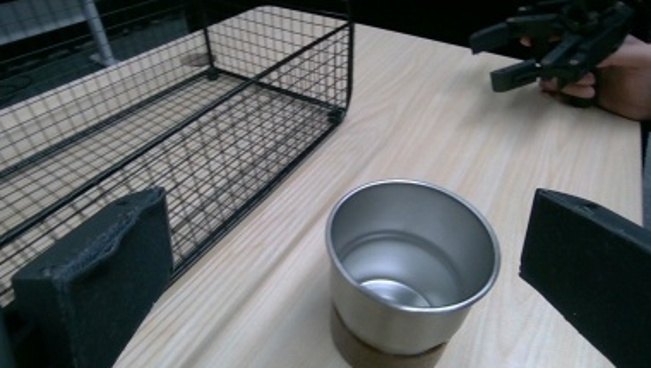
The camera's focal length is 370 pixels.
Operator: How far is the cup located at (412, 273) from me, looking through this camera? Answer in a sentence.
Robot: The camera sees the cup located at (412, 273) at a depth of 23.9 centimeters.
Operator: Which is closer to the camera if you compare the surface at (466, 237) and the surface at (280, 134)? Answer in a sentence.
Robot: Between the surface at (466, 237) and the surface at (280, 134), the one closer to the camera is the surface at (466, 237).
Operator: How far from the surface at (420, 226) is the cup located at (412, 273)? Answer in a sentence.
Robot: The distance separating the cup located at (412, 273) and the surface at (420, 226) is roughly 3.8 centimeters.
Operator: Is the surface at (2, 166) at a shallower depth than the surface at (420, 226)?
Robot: no
